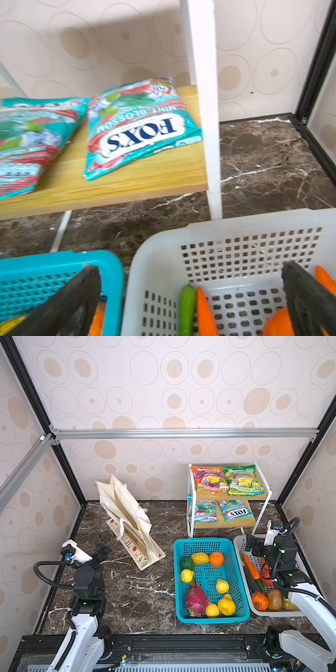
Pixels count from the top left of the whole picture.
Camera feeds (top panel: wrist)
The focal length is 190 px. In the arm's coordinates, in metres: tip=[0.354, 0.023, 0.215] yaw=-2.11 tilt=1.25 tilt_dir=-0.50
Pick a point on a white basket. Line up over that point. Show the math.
White basket: pixel (258, 226)
Where the gripper would land: (208, 324)
Error right in the picture ≈ 0.065 m
Error up in the picture ≈ 0.071 m
Picture right, in the arm's axes = (cos(yaw), sin(yaw)) = (cos(-2.11), sin(-2.11)) = (-0.513, -0.858)
Picture up, in the arm's axes = (-sin(yaw), cos(yaw)) = (0.858, -0.513)
Move = error right · picture right + error up · picture up = 0.065 · (-0.513, -0.858) + 0.071 · (0.858, -0.513) = (0.028, -0.092) m
New position = tip + move = (0.354, 0.023) + (0.028, -0.092) = (0.382, -0.069) m
Length of the move = √(0.028² + (-0.092)²) = 0.096 m
Lined up to begin with (within 0.02 m)? 0.096 ≥ 0.02, so no
